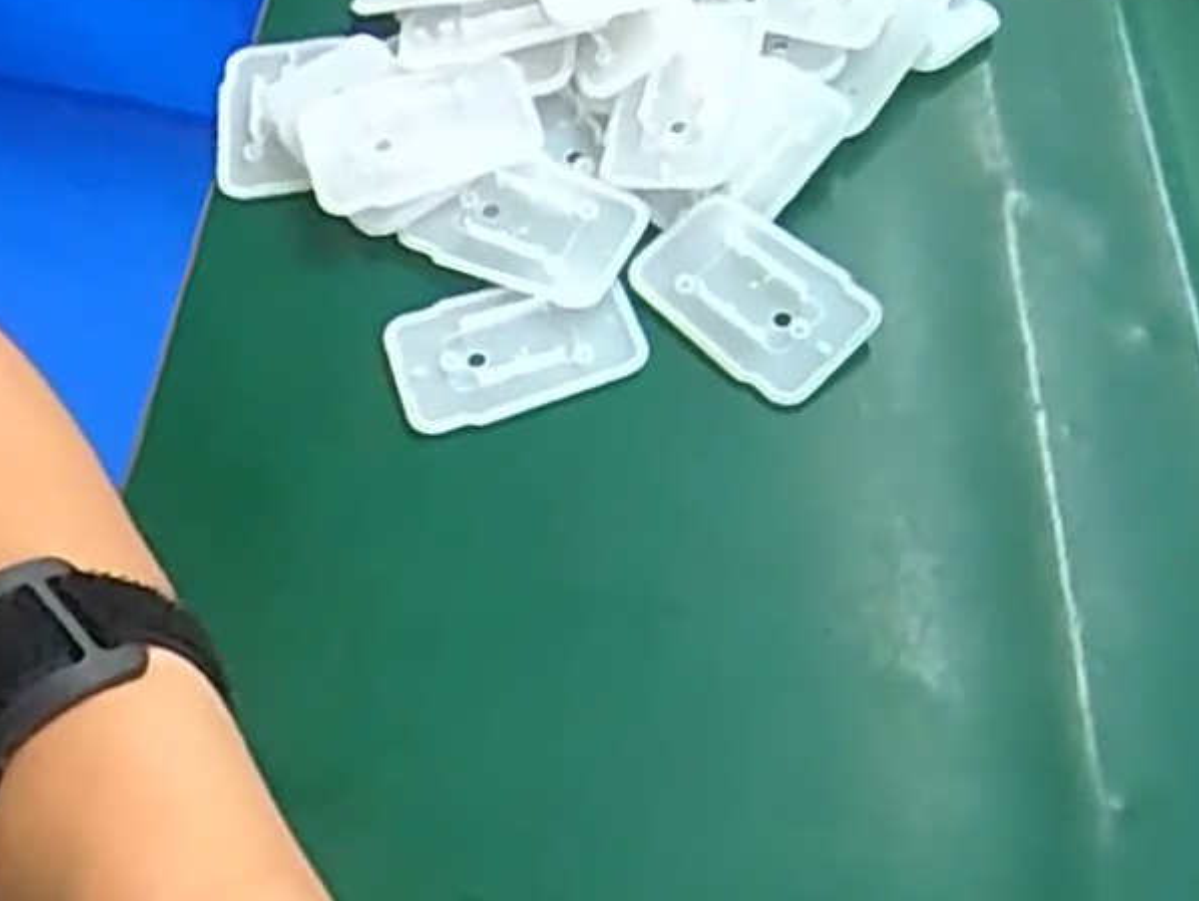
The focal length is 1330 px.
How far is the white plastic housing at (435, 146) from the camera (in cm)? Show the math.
Edges: (303, 163), (532, 104)
Actual size ~ 7.2 cm
Size in pixels = sqrt((532 - 303)**2 + (163 - 104)**2) = 236 px
Distance from the camera = focal length * actual size / size in pixels = 1330 * 7.2 / 236 = 40.6 cm
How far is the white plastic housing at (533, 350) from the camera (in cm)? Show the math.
Edges: (394, 386), (633, 306)
Actual size ~ 7.1 cm
Size in pixels = sqrt((633 - 394)**2 + (386 - 306)**2) = 252 px
Distance from the camera = focal length * actual size / size in pixels = 1330 * 7.1 / 252 = 37.5 cm
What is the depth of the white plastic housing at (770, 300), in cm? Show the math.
Edges: (674, 223), (839, 368)
Actual size ~ 6.3 cm
Size in pixels = sqrt((839 - 674)**2 + (368 - 223)**2) = 220 px
Distance from the camera = focal length * actual size / size in pixels = 1330 * 6.3 / 220 = 38.1 cm
